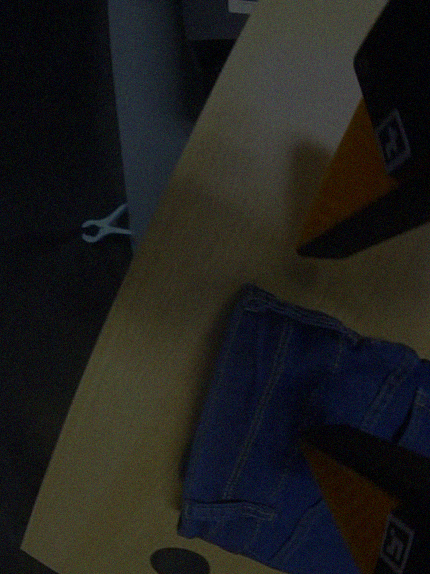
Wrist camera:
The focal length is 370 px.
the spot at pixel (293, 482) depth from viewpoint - 6.4 inches.
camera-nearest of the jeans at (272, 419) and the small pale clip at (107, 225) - The jeans.
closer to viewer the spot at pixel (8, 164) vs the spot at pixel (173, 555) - The spot at pixel (173, 555).
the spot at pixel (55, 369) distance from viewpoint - 17.8 inches.
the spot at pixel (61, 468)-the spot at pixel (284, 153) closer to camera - The spot at pixel (284, 153).
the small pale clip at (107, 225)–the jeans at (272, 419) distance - 26.5 inches.
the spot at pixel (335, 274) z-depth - 6.2 inches.
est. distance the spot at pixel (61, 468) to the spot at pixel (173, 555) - 4.6 inches.
